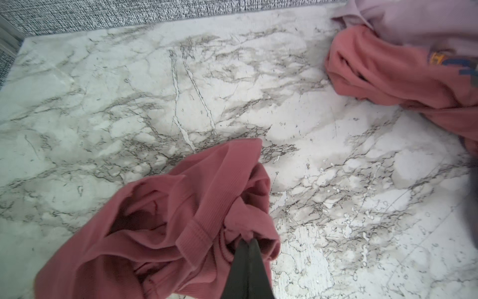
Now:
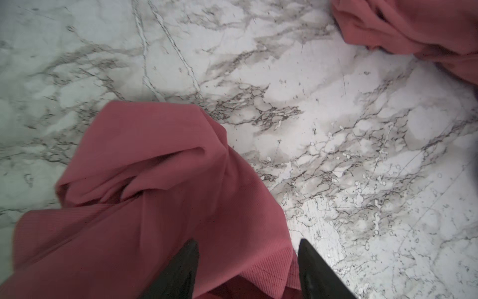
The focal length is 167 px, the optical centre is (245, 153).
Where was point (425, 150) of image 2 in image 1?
[412, 189]
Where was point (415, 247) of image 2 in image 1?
[404, 283]
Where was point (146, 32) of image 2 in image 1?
[179, 84]
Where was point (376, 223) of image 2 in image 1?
[364, 254]
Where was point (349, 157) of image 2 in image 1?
[338, 191]
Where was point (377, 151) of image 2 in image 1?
[365, 187]
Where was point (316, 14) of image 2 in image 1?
[313, 71]
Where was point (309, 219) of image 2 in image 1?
[300, 244]
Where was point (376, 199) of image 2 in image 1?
[364, 232]
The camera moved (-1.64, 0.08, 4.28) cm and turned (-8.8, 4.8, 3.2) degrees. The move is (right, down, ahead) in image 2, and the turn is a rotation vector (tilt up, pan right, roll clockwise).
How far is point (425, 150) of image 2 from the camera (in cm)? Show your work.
Same point in image 1: (412, 189)
Lens distortion: small
Without the rotation = (412, 189) rotated by (8.8, -4.8, -3.2) degrees = (385, 153)
Disparity in x = 385 - 425 = -40 px
Pixels from centre = 385 - 245 = 140 px
Depth = (focal length * move right - pixels from centre * move ahead) / disparity = (167 * (-1.64) - 140 * 4.28) / (-40) = (-273.88 - 599.2) / (-40) = -873.08 / (-40) = 21.8 cm
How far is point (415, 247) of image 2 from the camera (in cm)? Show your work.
Same point in image 1: (404, 283)
Lens distortion: small, but non-square pixels can throw off triangulation
Depth by eye: about 19.3 cm
